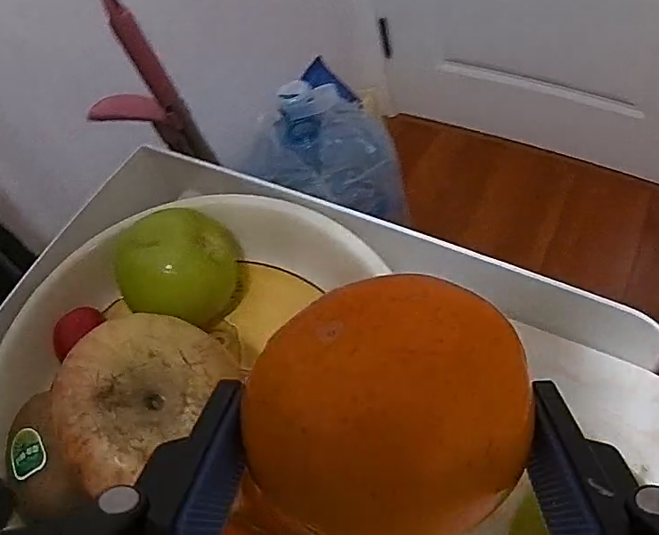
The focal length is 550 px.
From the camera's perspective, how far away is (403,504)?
87mm

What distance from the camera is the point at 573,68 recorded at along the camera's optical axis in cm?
100.8

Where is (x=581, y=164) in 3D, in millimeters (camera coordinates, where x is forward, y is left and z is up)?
(1192, -599, 248)

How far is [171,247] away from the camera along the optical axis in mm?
211

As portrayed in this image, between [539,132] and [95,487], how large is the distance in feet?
4.140

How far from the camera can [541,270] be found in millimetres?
1063

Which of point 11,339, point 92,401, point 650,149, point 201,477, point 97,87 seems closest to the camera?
point 201,477

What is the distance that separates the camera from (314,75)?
1137 mm

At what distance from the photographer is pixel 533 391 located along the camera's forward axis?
0.346ft

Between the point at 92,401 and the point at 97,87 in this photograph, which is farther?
the point at 97,87

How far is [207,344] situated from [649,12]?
1007 millimetres

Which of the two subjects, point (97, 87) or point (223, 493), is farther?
point (97, 87)

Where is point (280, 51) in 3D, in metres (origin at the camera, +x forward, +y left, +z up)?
(1.027, 0.105, 0.430)

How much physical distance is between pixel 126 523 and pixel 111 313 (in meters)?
0.198

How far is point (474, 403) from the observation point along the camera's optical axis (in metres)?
0.089

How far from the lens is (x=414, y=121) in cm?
139.1

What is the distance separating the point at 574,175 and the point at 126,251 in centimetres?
118.4

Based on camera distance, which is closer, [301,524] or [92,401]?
[301,524]

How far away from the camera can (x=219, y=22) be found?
0.864 m

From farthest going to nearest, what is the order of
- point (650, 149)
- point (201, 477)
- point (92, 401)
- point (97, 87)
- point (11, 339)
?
point (650, 149)
point (97, 87)
point (11, 339)
point (92, 401)
point (201, 477)

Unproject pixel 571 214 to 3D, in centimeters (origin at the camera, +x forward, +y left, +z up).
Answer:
(112.2, -53.4, 11.8)

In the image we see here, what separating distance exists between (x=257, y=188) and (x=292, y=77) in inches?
36.08

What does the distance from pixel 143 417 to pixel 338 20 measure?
3.789 feet
